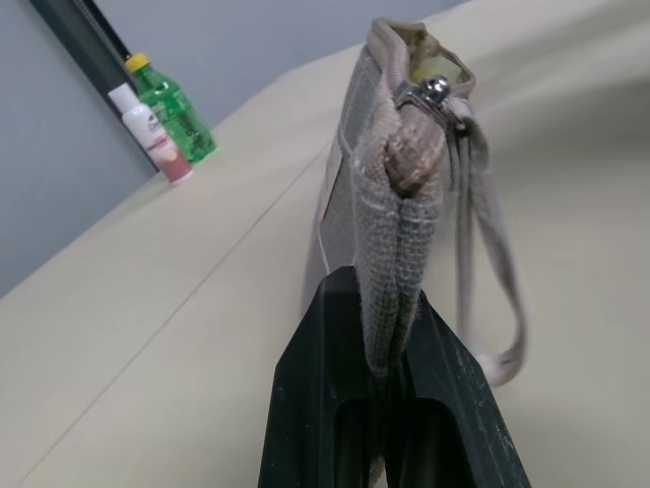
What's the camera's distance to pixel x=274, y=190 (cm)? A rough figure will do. 38 cm
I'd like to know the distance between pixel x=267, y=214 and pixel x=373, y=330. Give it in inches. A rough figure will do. 12 in
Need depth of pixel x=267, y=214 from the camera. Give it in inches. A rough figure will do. 14 in
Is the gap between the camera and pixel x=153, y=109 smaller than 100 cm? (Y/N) Y
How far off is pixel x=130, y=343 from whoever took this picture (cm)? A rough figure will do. 28 cm
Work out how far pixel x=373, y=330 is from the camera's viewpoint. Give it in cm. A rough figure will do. 6 cm
